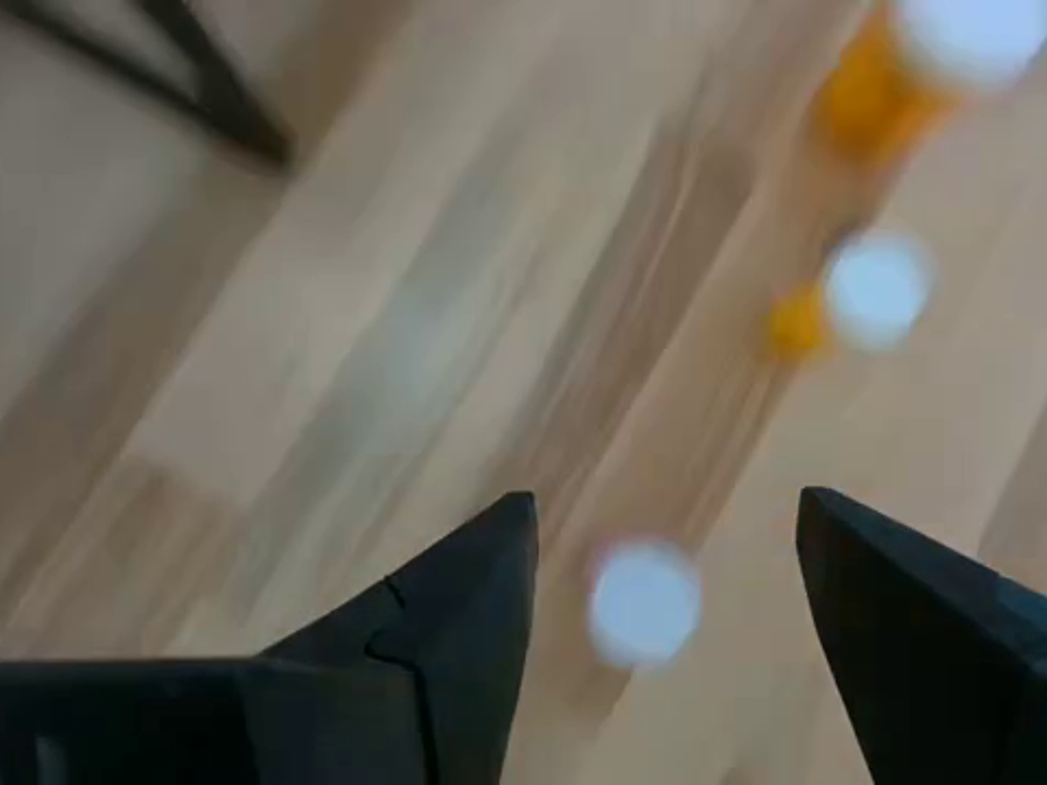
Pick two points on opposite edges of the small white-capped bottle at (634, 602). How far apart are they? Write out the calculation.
Physical span ~ 2.8 cm
Endpoints: (587, 602), (699, 602)
Span in the image = 699 - 587 = 112 px
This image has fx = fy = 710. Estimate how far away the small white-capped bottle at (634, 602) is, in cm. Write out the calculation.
Depth = focal length * physical span / span in the image = 710 * 2.8 / 112 = 17.7 cm
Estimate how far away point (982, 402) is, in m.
0.258
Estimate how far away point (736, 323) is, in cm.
24.9
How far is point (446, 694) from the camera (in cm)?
6.4
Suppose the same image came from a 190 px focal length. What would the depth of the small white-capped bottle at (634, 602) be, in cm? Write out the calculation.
Depth = focal length * physical span / span in the image = 190 * 2.8 / 112 = 4.8 cm
